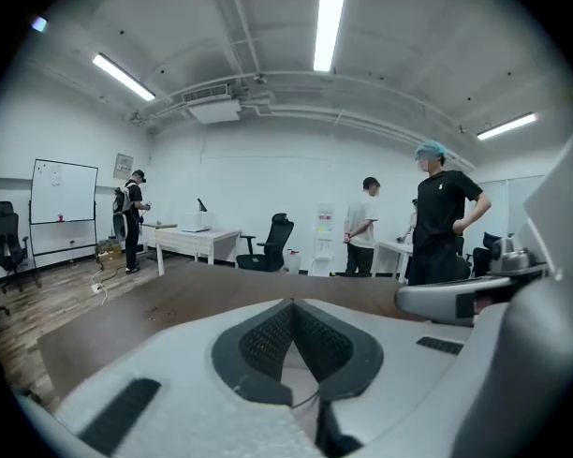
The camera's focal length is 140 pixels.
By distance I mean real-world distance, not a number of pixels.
What's the distance between the spot at x=196, y=211 and the spot at x=209, y=113? Tell me briefly. Answer: 1.89m or so.
camera to the spot at x=196, y=211 distance pls
Tell me briefly. Answer: It's roughly 2.58m from the lens.
Give me the range from the camera to the spot at x=375, y=251. Tell me briefly. Answer: Close to 2.37m.
Distance of the spot at x=310, y=132 from the lens? Tell me briefly. Answer: 2.36m or so.
Tell me the distance from the viewpoint to the spot at x=319, y=154. Tell me briefly. Answer: Somewhere near 2.38m.
Give me the depth of the spot at x=333, y=209. Tell me briefly. Answer: Looks like 2.42m.
